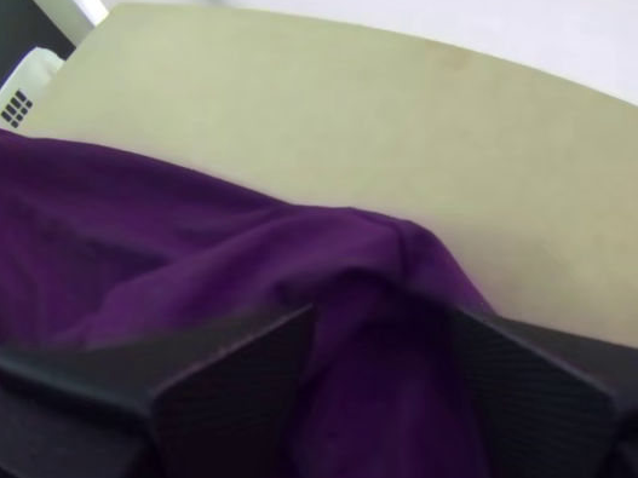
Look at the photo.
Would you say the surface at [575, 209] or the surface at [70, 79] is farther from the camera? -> The surface at [70, 79].
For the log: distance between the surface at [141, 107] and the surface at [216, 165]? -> 14.7 centimetres.
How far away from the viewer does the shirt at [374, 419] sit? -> 14.8 centimetres.
